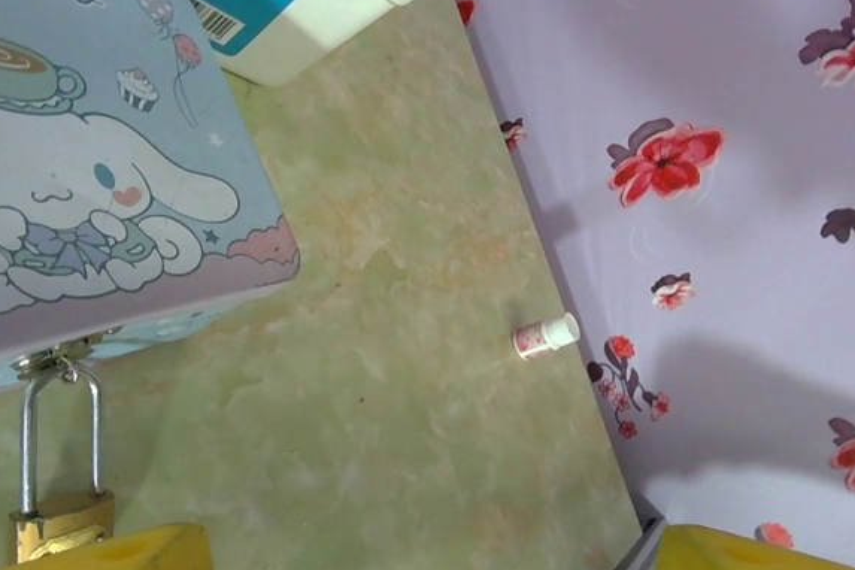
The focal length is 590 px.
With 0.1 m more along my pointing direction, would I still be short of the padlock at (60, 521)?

No.

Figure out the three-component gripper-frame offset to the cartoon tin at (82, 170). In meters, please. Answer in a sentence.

In gripper coordinates, the offset from the fingertips to the cartoon tin at (82, 170) is 0.105 m to the left, 0.031 m up and 0.104 m forward.

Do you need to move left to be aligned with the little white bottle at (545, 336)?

No.

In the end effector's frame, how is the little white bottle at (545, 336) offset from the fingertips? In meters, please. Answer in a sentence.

Measured from the fingertips in the tool frame, the little white bottle at (545, 336) lies 0.093 m to the right, 0.170 m down and 0.363 m forward.

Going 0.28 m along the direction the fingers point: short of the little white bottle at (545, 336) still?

Yes.

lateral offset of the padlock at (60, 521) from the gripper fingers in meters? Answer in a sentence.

The lateral offset of the padlock at (60, 521) from the gripper fingertips is 0.118 m to the left.

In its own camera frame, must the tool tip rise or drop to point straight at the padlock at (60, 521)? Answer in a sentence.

From the wrist cam's viewpoint, getting the tool on the padlock at (60, 521) means going down.

